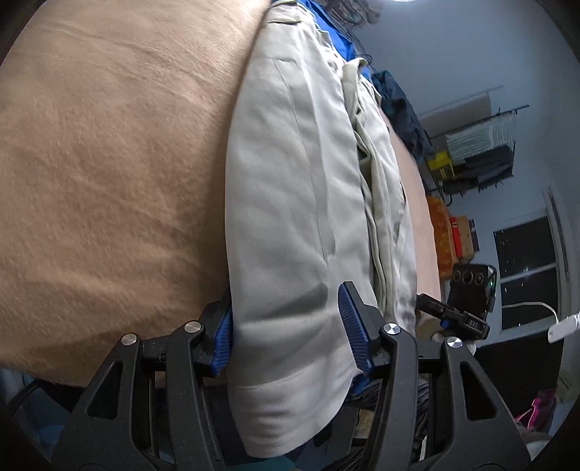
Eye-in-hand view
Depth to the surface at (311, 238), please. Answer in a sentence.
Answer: From the viewpoint of this photo, the surface at (311, 238) is 4.6 inches away.
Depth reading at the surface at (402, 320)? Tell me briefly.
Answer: The depth at the surface at (402, 320) is 8.9 inches.
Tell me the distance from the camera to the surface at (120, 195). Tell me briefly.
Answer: The surface at (120, 195) sits 3.0 inches from the camera.
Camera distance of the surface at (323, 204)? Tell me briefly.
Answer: The surface at (323, 204) sits 5.3 inches from the camera.
